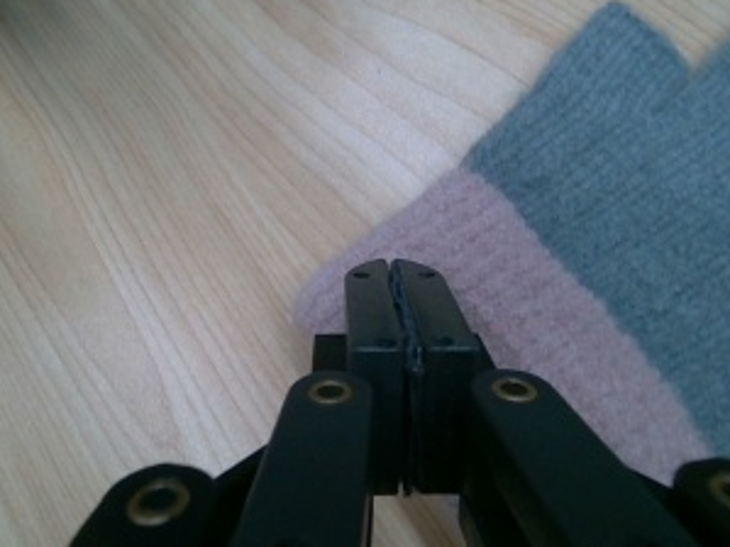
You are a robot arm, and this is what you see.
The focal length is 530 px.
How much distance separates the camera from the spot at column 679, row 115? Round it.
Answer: Close to 14 cm.
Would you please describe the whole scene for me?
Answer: A black gripper with its jaws together reaches in from the bottom of the view. Beneath and beyond it, a blue knitted item with a pinkish band along its edge lies on a light surface with a wood grain.
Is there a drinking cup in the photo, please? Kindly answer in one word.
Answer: No
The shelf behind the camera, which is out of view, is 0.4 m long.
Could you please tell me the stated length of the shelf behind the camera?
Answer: It is 0.4 m.
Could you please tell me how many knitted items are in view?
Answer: There is one knitted item in view.
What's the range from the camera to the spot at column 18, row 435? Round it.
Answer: I'd say 12 cm.
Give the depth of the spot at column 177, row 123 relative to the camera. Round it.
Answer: 14 cm or so.
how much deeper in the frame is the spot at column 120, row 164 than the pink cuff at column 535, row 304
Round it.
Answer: By about 3 cm.
